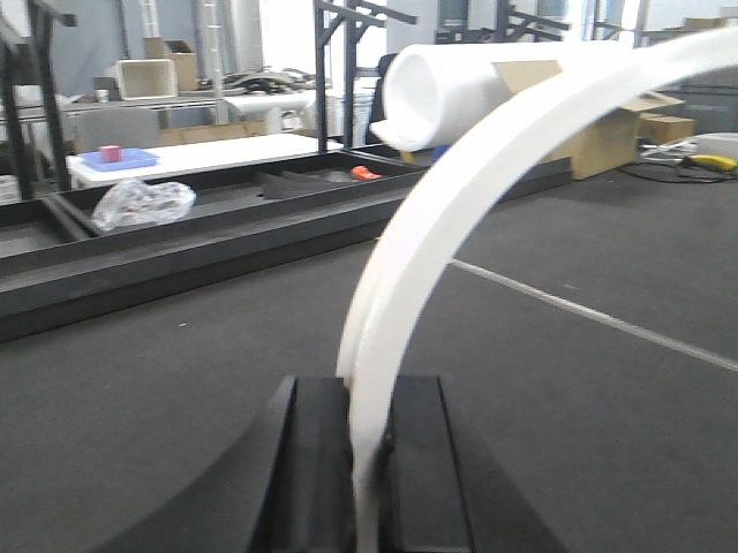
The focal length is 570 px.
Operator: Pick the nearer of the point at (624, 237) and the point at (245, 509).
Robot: The point at (245, 509), by the look of it.
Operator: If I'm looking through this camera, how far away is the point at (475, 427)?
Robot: Looks like 66.1 cm.
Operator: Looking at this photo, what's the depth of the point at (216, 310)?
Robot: I'd say 89.1 cm.
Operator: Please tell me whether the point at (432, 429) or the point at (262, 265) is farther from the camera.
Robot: That's the point at (262, 265).
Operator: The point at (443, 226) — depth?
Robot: It's about 10.1 cm away.
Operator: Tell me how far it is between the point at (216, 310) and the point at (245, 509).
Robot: Approximately 85.0 cm.
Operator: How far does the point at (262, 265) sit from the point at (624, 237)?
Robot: Looks like 71.3 cm.
